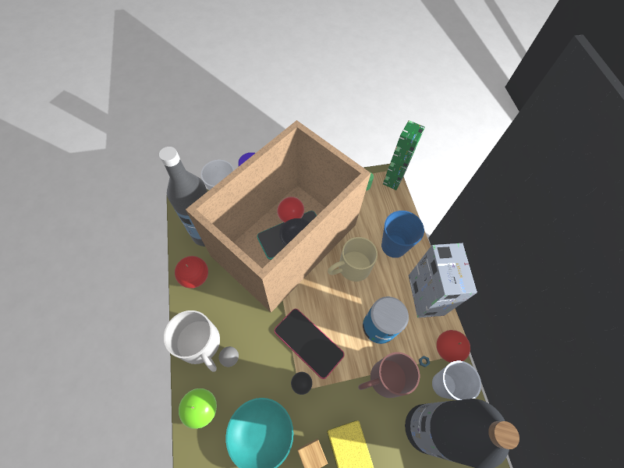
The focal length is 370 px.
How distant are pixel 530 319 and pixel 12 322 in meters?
1.77

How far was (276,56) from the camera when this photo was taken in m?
2.08

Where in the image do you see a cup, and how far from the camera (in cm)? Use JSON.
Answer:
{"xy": [401, 232], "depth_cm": 89.5}

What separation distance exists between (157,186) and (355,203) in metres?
1.20

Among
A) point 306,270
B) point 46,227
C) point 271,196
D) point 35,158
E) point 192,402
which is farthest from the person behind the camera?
point 35,158

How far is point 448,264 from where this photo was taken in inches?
27.43

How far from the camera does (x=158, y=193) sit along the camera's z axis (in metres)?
1.65

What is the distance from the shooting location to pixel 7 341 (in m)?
1.35

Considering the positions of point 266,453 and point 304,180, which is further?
point 304,180

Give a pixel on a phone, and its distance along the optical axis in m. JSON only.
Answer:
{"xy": [309, 343], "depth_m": 0.784}

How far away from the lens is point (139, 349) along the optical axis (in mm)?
1354

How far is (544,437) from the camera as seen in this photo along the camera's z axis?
104.4 centimetres

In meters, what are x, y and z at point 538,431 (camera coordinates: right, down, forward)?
(0.654, 0.570, 1.064)

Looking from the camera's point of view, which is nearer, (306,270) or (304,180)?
(306,270)

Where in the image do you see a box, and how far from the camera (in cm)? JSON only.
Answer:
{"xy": [441, 280], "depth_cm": 68.2}

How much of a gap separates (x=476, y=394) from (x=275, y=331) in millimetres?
404

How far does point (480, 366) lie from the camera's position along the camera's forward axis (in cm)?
133.4

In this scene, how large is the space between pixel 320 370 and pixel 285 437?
139mm

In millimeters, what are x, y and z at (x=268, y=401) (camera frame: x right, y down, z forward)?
(-84, 324, 714)

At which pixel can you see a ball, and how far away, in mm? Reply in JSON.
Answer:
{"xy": [301, 383], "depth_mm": 717}

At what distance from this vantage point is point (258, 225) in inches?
35.94
